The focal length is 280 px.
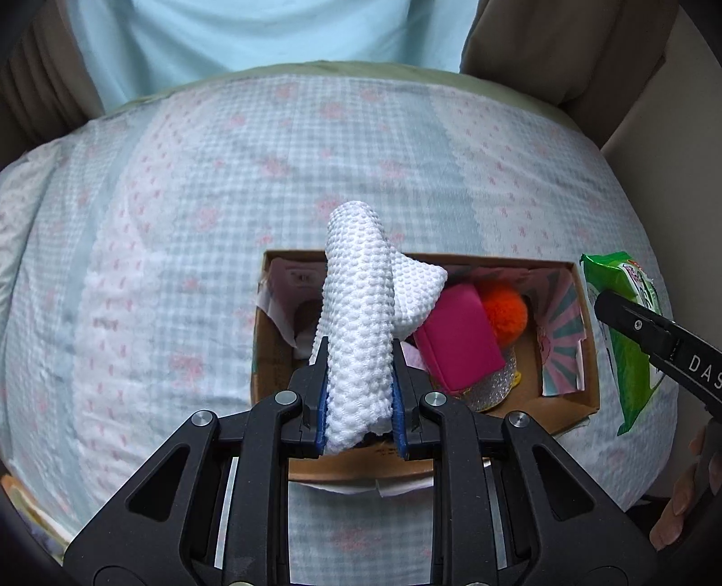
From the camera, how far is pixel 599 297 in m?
0.119

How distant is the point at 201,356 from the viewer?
0.258m

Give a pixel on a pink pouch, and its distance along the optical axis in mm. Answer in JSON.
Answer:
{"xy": [458, 341], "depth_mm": 229}

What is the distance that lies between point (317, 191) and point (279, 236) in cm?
8.0

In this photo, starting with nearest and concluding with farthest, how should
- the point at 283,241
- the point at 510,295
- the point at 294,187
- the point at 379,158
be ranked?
1. the point at 510,295
2. the point at 283,241
3. the point at 294,187
4. the point at 379,158

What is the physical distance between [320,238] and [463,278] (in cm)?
16.8

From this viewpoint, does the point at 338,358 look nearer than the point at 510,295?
Yes

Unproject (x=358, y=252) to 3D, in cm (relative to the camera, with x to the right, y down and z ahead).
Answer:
(-0.1, -1.1, 11.9)

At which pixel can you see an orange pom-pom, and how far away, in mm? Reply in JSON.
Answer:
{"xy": [506, 311], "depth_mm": 235}

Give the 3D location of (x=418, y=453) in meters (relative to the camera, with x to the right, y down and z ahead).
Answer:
(0.016, 0.048, 0.065)

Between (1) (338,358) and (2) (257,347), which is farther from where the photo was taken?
(2) (257,347)

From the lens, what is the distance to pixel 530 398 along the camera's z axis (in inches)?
10.52

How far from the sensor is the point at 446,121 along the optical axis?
0.424 metres

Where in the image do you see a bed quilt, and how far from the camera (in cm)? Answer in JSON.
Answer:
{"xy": [271, 180], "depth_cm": 34.5}

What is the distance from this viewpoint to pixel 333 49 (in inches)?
24.11

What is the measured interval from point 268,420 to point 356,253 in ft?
0.250

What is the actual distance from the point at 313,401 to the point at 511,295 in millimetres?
230

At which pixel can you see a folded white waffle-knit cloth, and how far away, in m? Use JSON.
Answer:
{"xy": [361, 325], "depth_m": 0.101}

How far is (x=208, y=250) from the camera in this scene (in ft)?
0.992

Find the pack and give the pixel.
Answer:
[633, 376]

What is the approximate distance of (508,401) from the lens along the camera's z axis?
265 millimetres

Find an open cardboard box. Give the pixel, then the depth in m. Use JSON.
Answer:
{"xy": [582, 356], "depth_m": 0.212}

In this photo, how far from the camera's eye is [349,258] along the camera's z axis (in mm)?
118
